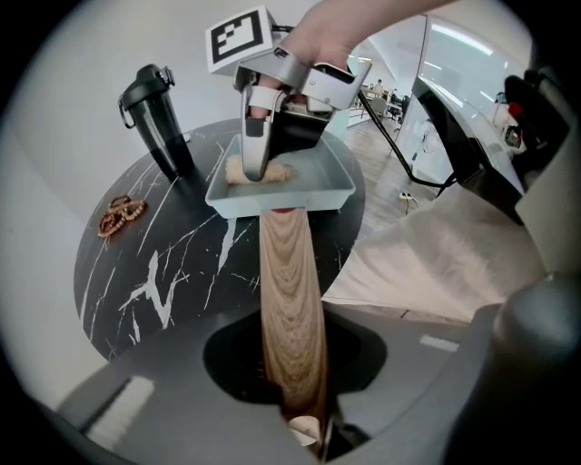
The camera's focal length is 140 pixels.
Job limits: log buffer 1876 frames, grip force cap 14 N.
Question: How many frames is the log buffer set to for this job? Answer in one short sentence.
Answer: The log buffer is set to 1876 frames.

Question: Of the spot at x=247, y=253 and the spot at x=369, y=132, which is a longer way from the camera? Format: JSON
Answer: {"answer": "spot at x=369, y=132"}

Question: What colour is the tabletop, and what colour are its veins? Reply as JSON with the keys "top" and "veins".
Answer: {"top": "black", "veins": "white"}

Question: Where along the depth axis is the spot at x=316, y=204, counting from the camera (centimeters)? A rough figure will do. Format: JSON
Answer: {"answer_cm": 14}

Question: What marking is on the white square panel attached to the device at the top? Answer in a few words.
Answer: A black and white blocky marker

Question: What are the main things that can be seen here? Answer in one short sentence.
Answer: There is a dark bottle, some brown beads, a pale tray with a tan item in it, a long wood-grained object and a hand wearing a gripper device.

Question: Which is nearer in depth, the spot at x=179, y=182 or the pale blue pan at x=281, y=202? Format: JSON
Answer: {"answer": "pale blue pan at x=281, y=202"}

